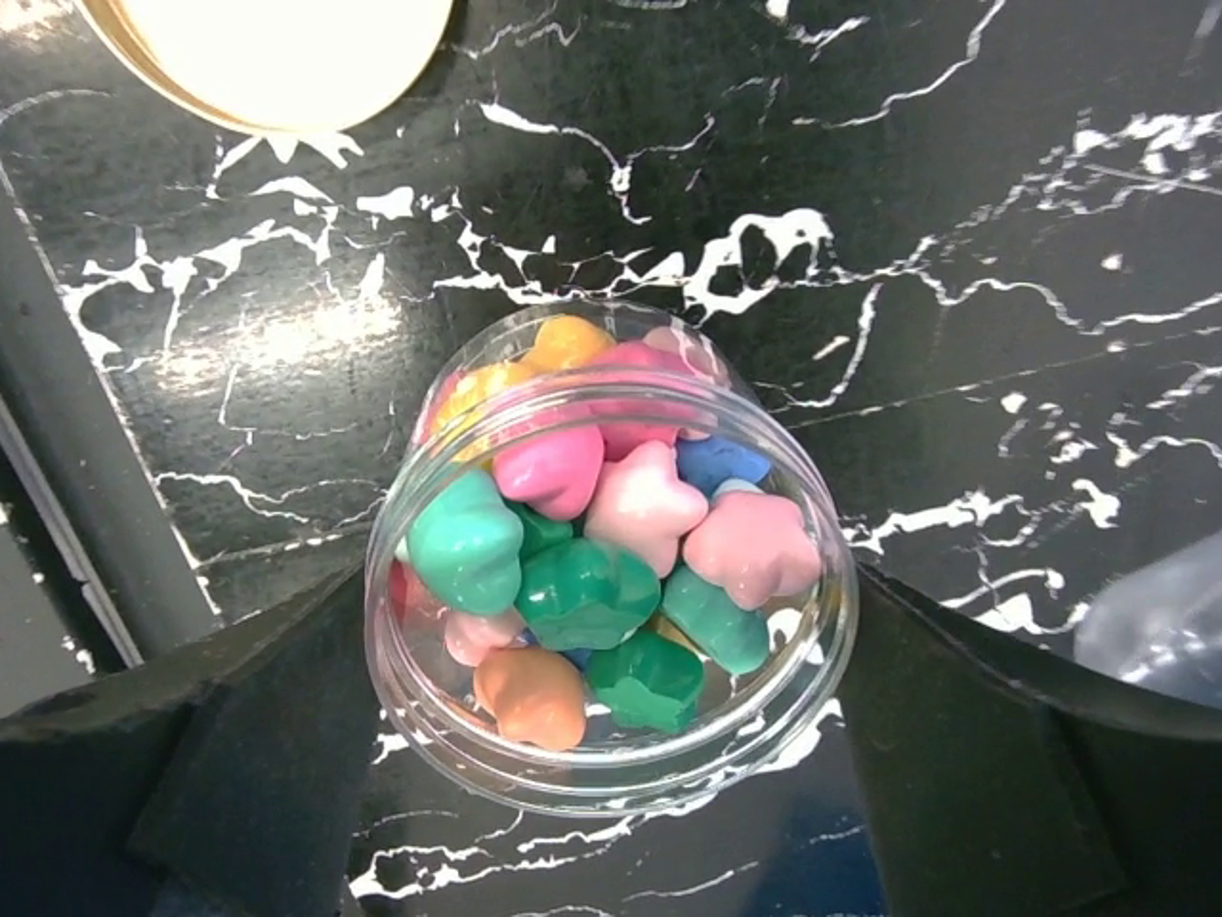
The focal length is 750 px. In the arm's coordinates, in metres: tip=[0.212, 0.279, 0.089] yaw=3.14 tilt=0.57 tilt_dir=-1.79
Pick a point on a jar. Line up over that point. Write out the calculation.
Jar: at (506, 768)
Spot straight below the gripper: (609, 564)
Gap right in the image: about -0.022 m
Gap up in the image: about -0.037 m
Image right, in the arm's axes = (cos(yaw), sin(yaw)) = (cos(3.14), sin(3.14)) = (-1.000, 0.002)
Image up, in the arm's axes = (-sin(yaw), cos(yaw)) = (-0.002, -1.000)
Move = gap right * image right + gap up * image up = -0.022 * (-1.000, 0.002) + (-0.037) * (-0.002, -1.000) = (0.022, 0.037) m
Goal = tip + move = (0.212, 0.279) + (0.022, 0.037) = (0.234, 0.316) m
Distance to move = sqrt(0.022^2 + 0.037^2) = 0.043 m
Already lined up (within 0.02 m)? 0.043 >= 0.02, so no
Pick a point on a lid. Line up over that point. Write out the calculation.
Lid: at (294, 67)
Spot straight below the gripper: (609, 564)
Gap right in the image: about -0.066 m
Gap up in the image: about 0.101 m
Image right, in the arm's axes = (cos(yaw), sin(yaw)) = (cos(3.14), sin(3.14)) = (-1.000, 0.002)
Image up, in the arm's axes = (-sin(yaw), cos(yaw)) = (-0.002, -1.000)
Move = gap right * image right + gap up * image up = -0.066 * (-1.000, 0.002) + 0.101 * (-0.002, -1.000) = (0.066, -0.101) m
Goal = tip + move = (0.212, 0.279) + (0.066, -0.101) = (0.278, 0.178) m
Distance to move = sqrt(0.066^2 + (-0.101)^2) = 0.121 m
Already lined up (within 0.02 m)? 0.121 >= 0.02, so no
